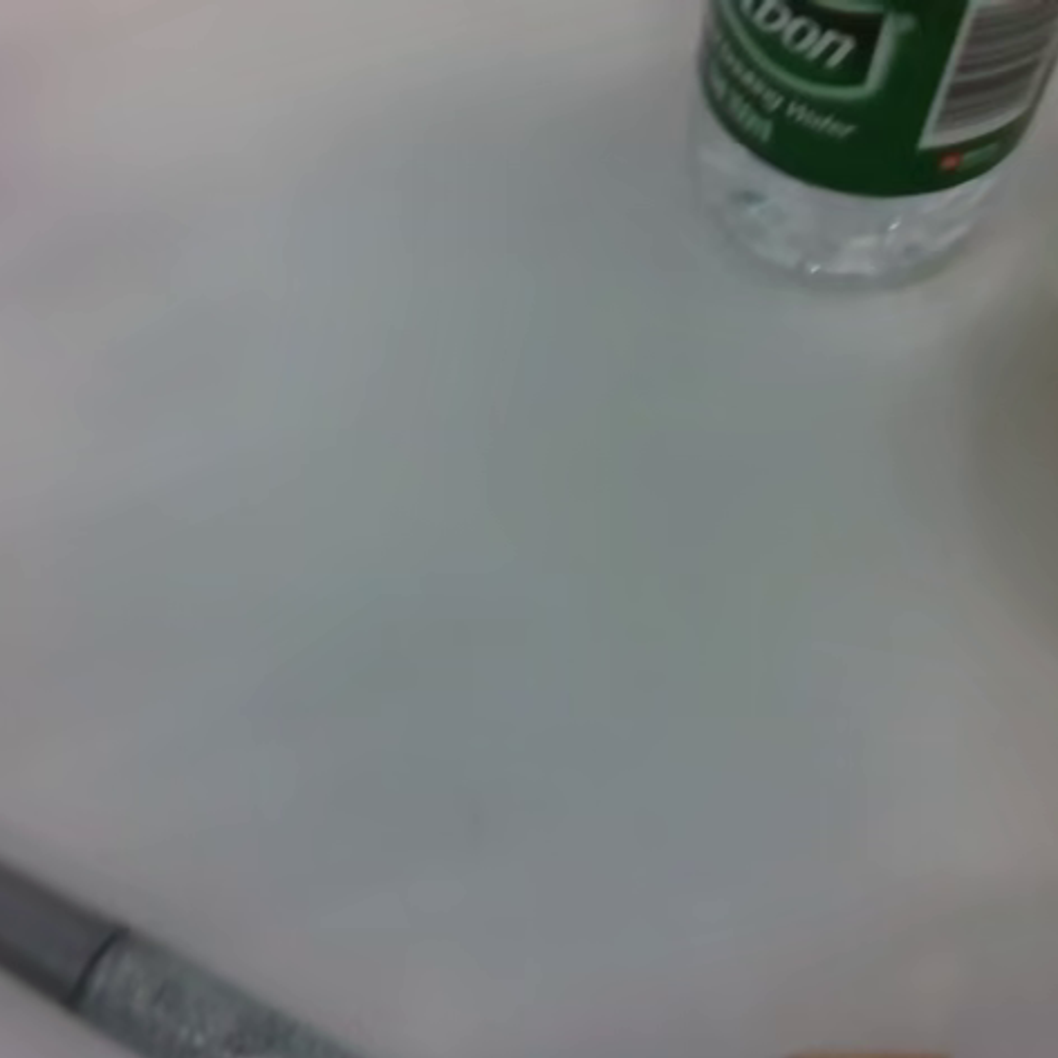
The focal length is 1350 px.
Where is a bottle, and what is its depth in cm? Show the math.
Pixel: (882, 126)
Endpoints: (695, 143), (1018, 143)
Size in pixels = 1018 − 695 = 323 px
Actual size ≈ 5.6 cm
Distance from the camera = focal length × actual size / size in pixels = 1350 × 5.6 / 323 = 23.4 cm
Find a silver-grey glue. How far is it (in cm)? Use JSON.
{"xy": [142, 991], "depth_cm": 19.1}
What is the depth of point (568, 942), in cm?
20.6
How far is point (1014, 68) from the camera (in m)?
0.208
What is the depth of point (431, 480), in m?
0.239
